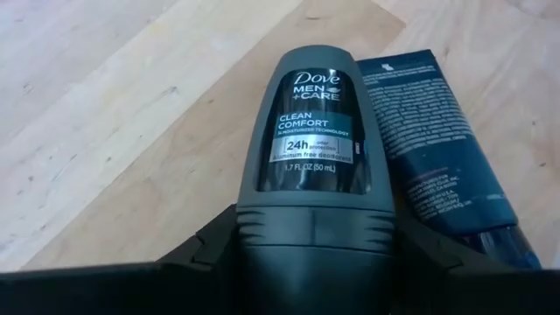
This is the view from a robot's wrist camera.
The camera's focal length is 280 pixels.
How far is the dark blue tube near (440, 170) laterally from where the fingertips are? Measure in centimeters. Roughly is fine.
right 4
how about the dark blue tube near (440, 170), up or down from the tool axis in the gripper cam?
up
